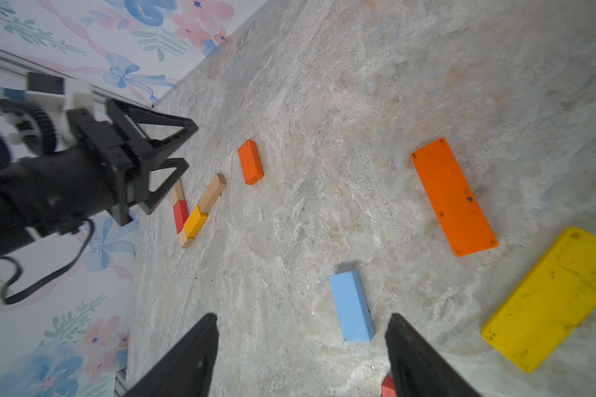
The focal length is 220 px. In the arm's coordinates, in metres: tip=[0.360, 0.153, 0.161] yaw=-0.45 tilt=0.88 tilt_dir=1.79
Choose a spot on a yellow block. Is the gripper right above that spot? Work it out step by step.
Yellow block: at (559, 299)
Spot straight below the gripper: (399, 281)
Gap right in the picture ~ 0.100 m
Gap up in the picture ~ 0.002 m
Picture right, in the arm's axes = (cos(yaw), sin(yaw)) = (cos(-0.45), sin(-0.45)) = (0.900, -0.435)
Picture up, in the arm's axes = (-sin(yaw), cos(yaw)) = (0.435, 0.900)
Move = gap right * picture right + gap up * picture up = 0.100 * (0.900, -0.435) + 0.002 * (0.435, 0.900) = (0.091, -0.042) m
Target = tip + move = (0.360, 0.153) + (0.091, -0.042) = (0.451, 0.111) m
Distance to move = sqrt(0.091**2 + (-0.042)**2) = 0.100 m
Lined up (within 0.02 m)? 0.100 >= 0.02, so no
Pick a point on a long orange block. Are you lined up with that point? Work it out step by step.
Long orange block: at (453, 197)
Spot straight below the gripper: (399, 281)
Gap right in the picture ~ 0.050 m
Gap up in the picture ~ 0.069 m
Picture right, in the arm's axes = (cos(yaw), sin(yaw)) = (cos(-0.45), sin(-0.45)) = (0.900, -0.435)
Picture up, in the arm's axes = (-sin(yaw), cos(yaw)) = (0.435, 0.900)
Move = gap right * picture right + gap up * picture up = 0.050 * (0.900, -0.435) + 0.069 * (0.435, 0.900) = (0.075, 0.040) m
Target = tip + move = (0.360, 0.153) + (0.075, 0.040) = (0.435, 0.193) m
Distance to move = sqrt(0.075**2 + 0.040**2) = 0.085 m
Lined up (within 0.02 m)? 0.085 >= 0.02, so no
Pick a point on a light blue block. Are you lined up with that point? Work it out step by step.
Light blue block: at (351, 304)
Spot straight below the gripper: (399, 281)
Gap right in the picture ~ -0.044 m
Gap up in the picture ~ -0.024 m
Picture right, in the arm's axes = (cos(yaw), sin(yaw)) = (cos(-0.45), sin(-0.45)) = (0.900, -0.435)
Picture up, in the arm's axes = (-sin(yaw), cos(yaw)) = (0.435, 0.900)
Move = gap right * picture right + gap up * picture up = -0.044 * (0.900, -0.435) + (-0.024) * (0.435, 0.900) = (-0.050, -0.002) m
Target = tip + move = (0.360, 0.153) + (-0.050, -0.002) = (0.310, 0.151) m
Distance to move = sqrt((-0.050)**2 + (-0.002)**2) = 0.050 m
Lined up (within 0.02 m)? 0.050 >= 0.02, so no
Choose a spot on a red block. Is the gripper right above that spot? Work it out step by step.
Red block: at (181, 215)
Spot straight below the gripper: (399, 281)
Gap right in the picture ~ -0.410 m
Gap up in the picture ~ 0.081 m
Picture right, in the arm's axes = (cos(yaw), sin(yaw)) = (cos(-0.45), sin(-0.45)) = (0.900, -0.435)
Picture up, in the arm's axes = (-sin(yaw), cos(yaw)) = (0.435, 0.900)
Move = gap right * picture right + gap up * picture up = -0.410 * (0.900, -0.435) + 0.081 * (0.435, 0.900) = (-0.334, 0.251) m
Target = tip + move = (0.360, 0.153) + (-0.334, 0.251) = (0.026, 0.404) m
Distance to move = sqrt((-0.334)**2 + 0.251**2) = 0.418 m
Lined up (within 0.02 m)? 0.418 >= 0.02, so no
